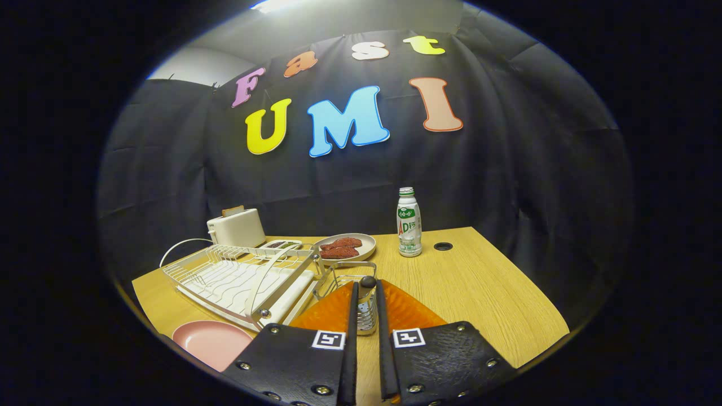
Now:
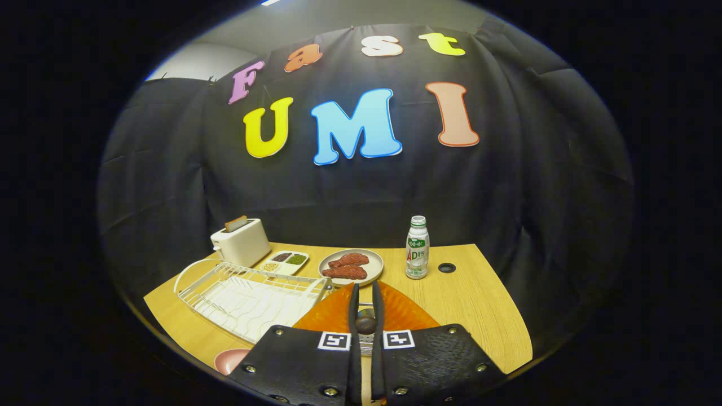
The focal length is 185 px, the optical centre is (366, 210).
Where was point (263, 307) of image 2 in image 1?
[252, 282]
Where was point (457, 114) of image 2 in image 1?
[439, 103]
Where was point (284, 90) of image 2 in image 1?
[282, 92]
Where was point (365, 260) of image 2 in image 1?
[358, 243]
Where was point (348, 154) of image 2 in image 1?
[341, 145]
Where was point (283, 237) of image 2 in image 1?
[279, 230]
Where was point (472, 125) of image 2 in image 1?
[454, 112]
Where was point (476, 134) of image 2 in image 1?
[460, 120]
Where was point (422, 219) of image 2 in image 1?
[409, 188]
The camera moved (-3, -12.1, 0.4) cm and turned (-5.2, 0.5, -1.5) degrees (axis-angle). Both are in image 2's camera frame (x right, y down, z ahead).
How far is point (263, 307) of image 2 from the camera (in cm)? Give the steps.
Match in image 1: (252, 282)
Lens distortion: too large to triangulate
Estimated depth ≈ 35.9 cm
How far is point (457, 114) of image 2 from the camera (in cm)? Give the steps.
Match in image 1: (439, 103)
Lens distortion: too large to triangulate
Estimated depth ≈ 49.9 cm
